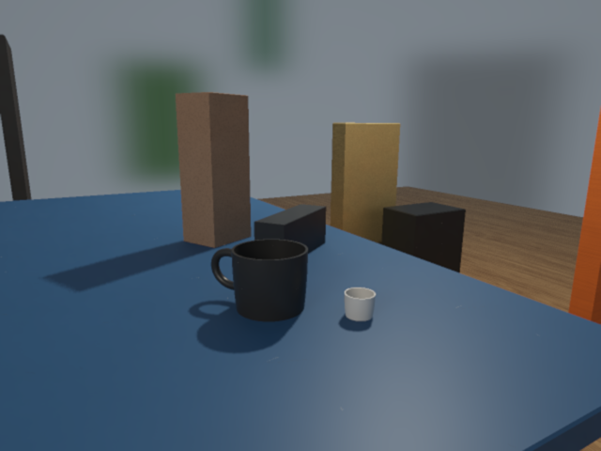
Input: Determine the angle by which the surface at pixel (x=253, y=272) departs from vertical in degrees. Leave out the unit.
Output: 1
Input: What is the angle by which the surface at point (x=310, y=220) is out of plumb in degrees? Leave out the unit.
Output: 1
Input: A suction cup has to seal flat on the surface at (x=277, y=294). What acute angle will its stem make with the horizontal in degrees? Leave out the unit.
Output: 3
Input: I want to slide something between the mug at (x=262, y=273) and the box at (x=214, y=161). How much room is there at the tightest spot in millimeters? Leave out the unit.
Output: 208
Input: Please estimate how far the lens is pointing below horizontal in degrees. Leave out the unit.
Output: 13
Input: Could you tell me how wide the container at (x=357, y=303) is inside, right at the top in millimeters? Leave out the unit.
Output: 31
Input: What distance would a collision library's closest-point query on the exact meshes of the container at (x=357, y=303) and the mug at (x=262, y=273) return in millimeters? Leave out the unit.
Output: 44
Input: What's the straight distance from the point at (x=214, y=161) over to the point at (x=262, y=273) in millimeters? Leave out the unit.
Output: 321
